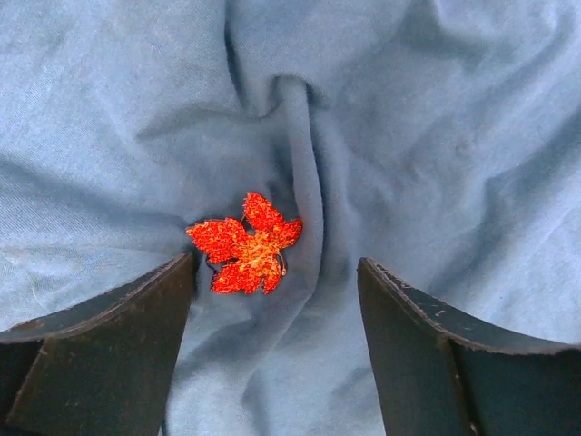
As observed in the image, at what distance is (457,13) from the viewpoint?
0.127 meters

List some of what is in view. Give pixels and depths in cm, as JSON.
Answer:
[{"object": "red leaf brooch", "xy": [245, 256], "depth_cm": 14.9}]

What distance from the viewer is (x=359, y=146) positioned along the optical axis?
14.5cm

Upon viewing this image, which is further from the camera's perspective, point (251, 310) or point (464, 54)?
point (251, 310)

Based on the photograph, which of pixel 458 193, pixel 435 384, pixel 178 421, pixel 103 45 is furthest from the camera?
pixel 178 421

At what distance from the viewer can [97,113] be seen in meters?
0.136

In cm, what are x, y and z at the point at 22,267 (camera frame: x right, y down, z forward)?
(-11.3, 2.0, 14.9)

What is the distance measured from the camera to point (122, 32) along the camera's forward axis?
0.405 feet

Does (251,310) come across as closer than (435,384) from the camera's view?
No

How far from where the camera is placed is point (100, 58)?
130 mm

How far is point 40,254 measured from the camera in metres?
0.148

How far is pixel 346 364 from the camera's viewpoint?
0.558 ft

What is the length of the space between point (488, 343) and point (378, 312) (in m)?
0.056

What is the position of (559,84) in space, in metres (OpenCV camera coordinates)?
(0.109, -0.055, 0.142)

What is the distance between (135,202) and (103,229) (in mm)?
18

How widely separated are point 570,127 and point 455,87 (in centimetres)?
5.3

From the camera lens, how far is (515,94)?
0.140 m

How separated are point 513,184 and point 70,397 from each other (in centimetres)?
16.7
